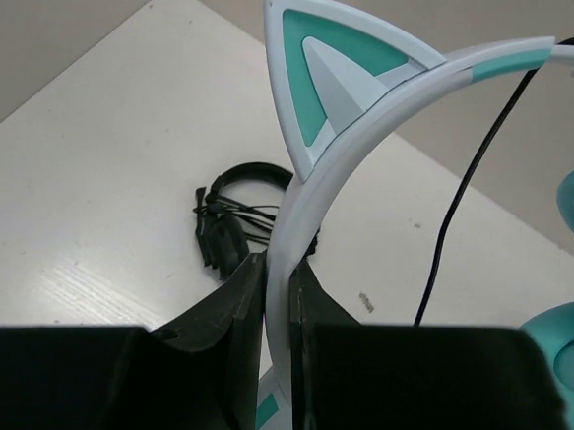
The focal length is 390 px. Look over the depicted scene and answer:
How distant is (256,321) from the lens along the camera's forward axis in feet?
0.366

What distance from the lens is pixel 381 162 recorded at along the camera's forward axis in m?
0.662

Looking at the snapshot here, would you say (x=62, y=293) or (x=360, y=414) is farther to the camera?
(x=62, y=293)

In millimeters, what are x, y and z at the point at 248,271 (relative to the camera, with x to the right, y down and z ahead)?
(-12, 18, 125)

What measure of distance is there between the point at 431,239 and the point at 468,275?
8.4cm

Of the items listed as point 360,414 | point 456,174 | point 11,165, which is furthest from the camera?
point 456,174

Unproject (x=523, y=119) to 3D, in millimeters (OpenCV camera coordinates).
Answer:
(345, -139, 555)

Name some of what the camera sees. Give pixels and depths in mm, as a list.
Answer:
- teal earcup [570,350]: 157 mm

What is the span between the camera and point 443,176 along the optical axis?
693 millimetres

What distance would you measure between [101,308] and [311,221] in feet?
1.356

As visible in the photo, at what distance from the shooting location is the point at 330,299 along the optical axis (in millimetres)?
99

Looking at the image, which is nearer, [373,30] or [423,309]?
[373,30]

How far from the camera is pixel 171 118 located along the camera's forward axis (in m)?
0.573

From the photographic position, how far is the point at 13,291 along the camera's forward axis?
0.434m

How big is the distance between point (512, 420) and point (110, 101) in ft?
2.020

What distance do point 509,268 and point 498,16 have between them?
41.0 cm

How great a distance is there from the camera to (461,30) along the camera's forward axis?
50.1cm

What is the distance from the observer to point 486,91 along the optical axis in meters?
0.550
